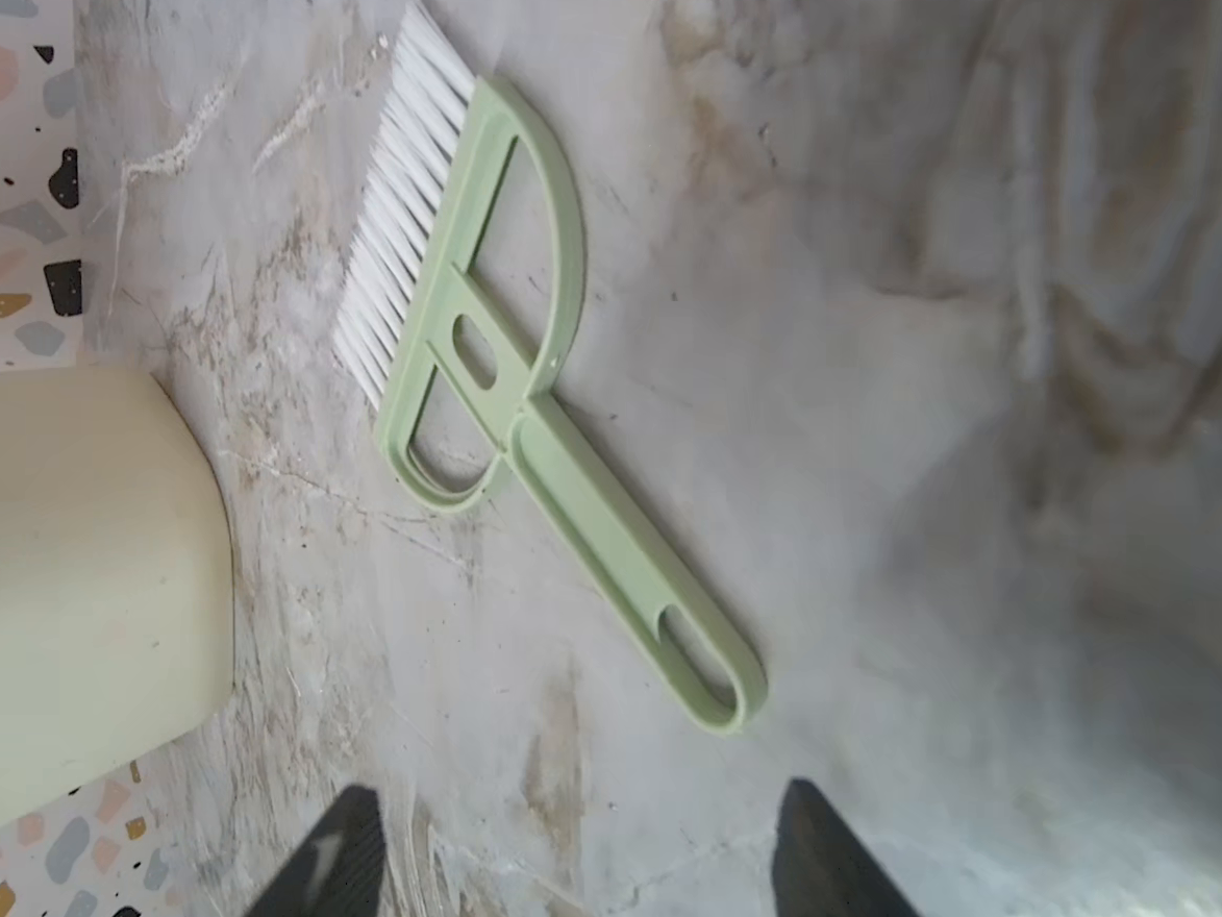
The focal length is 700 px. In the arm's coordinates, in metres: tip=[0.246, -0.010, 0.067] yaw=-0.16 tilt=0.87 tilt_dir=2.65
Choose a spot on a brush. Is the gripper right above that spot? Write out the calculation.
Brush: at (609, 537)
Where the gripper would land: (786, 667)
Error right in the picture ≈ -0.042 m
Error up in the picture ≈ 0.013 m
Picture right, in the arm's axes = (cos(yaw), sin(yaw)) = (cos(-0.16), sin(-0.16)) = (0.987, -0.159)
Picture up, in the arm's axes = (-sin(yaw), cos(yaw)) = (0.159, 0.987)
Move = error right * picture right + error up * picture up = -0.042 * (0.987, -0.159) + 0.013 * (0.159, 0.987) = (-0.039, 0.020) m
Target = tip + move = (0.246, -0.010) + (-0.039, 0.020) = (0.207, 0.010) m
Distance to move = sqrt((-0.039)^2 + 0.020^2) = 0.044 m
Lined up (within 0.02 m)? 0.044 >= 0.02, so no
